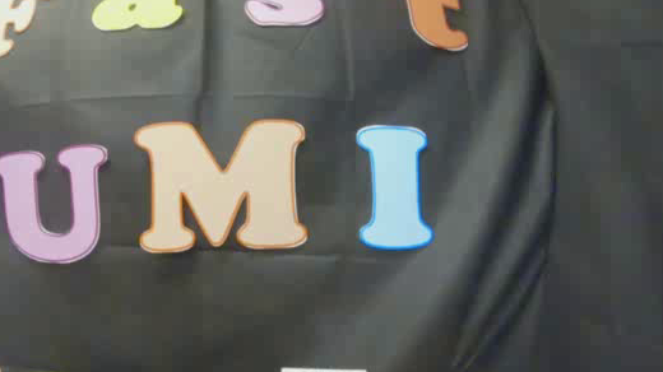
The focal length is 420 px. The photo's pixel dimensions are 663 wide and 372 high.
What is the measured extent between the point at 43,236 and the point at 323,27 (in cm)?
92.0

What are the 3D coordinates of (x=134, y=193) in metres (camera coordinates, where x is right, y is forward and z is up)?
(-0.451, 0.899, -0.006)

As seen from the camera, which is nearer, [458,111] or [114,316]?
[114,316]

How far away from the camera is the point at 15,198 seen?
82.7cm

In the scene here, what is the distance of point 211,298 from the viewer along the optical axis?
90.6cm

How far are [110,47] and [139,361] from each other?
930 millimetres

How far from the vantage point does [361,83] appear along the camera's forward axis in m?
0.995

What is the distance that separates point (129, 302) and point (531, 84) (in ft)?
3.995

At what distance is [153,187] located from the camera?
0.907 metres

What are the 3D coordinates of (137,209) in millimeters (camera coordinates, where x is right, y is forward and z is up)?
(-446, 895, -52)

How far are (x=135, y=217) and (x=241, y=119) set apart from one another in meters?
0.363

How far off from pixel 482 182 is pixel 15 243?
1.157 meters

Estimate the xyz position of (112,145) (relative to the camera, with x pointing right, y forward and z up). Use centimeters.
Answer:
(-50.3, 89.8, 13.0)

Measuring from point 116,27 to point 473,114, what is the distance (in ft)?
3.023

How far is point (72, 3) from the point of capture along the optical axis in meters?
0.918

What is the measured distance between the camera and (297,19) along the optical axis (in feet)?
3.240

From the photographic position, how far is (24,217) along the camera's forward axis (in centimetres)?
82.8

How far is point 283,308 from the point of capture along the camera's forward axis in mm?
927

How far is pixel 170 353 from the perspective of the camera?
2.845ft
